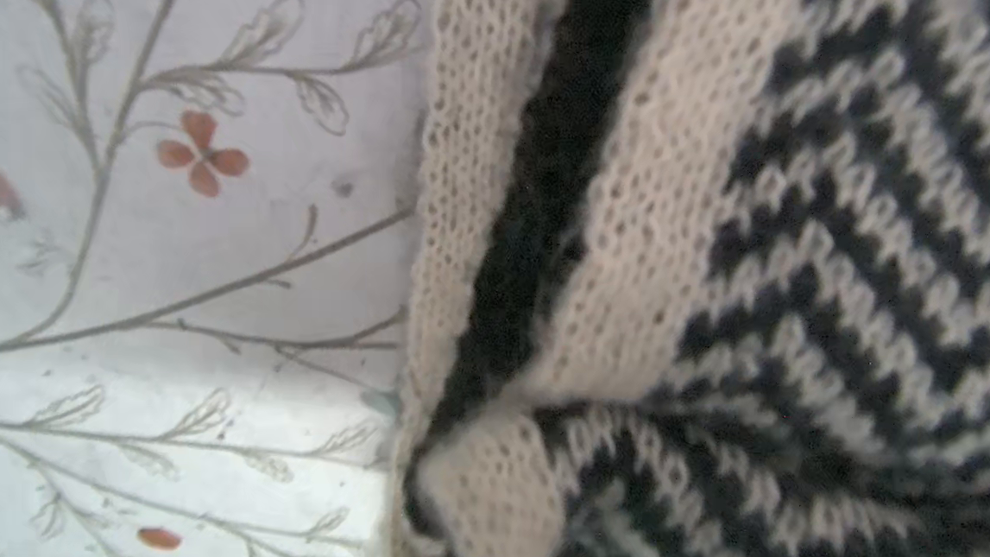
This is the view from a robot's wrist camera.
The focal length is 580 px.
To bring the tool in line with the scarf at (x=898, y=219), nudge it right.
